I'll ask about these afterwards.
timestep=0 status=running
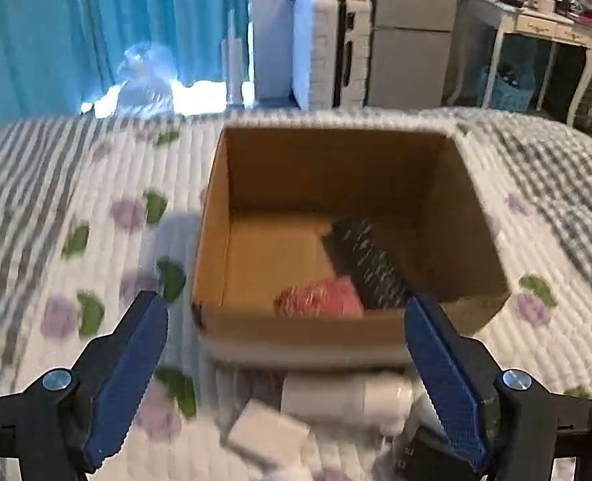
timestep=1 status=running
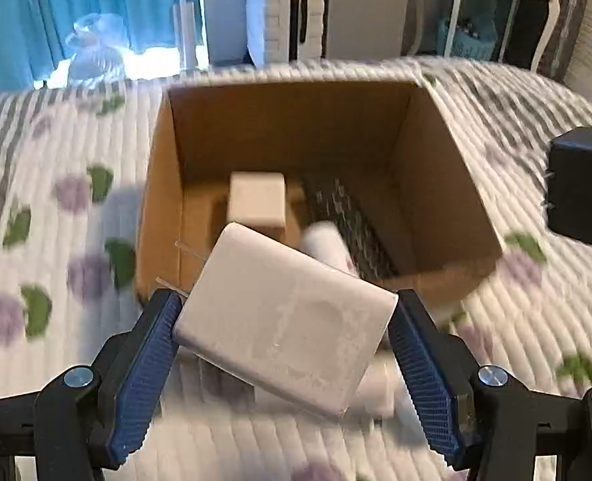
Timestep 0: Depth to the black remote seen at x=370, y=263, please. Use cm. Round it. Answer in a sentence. The black remote seen at x=370, y=263 has a depth from the camera of 38 centimeters.
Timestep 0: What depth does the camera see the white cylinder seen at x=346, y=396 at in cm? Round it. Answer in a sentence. Judging by eye, the white cylinder seen at x=346, y=396 is 29 centimeters from the camera.
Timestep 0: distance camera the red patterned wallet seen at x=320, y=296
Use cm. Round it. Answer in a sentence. Measured from the camera, the red patterned wallet seen at x=320, y=296 is 36 centimeters away.
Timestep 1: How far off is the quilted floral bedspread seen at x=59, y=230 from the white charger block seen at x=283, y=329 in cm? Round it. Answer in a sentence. The distance separating the white charger block seen at x=283, y=329 and the quilted floral bedspread seen at x=59, y=230 is roughly 30 centimeters.
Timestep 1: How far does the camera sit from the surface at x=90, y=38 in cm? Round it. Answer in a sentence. The distance from the camera to the surface at x=90, y=38 comes out to 124 centimeters.
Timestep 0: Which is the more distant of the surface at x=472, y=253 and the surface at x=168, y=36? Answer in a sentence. Of the two, the surface at x=472, y=253 and the surface at x=168, y=36, the farther is the surface at x=168, y=36.
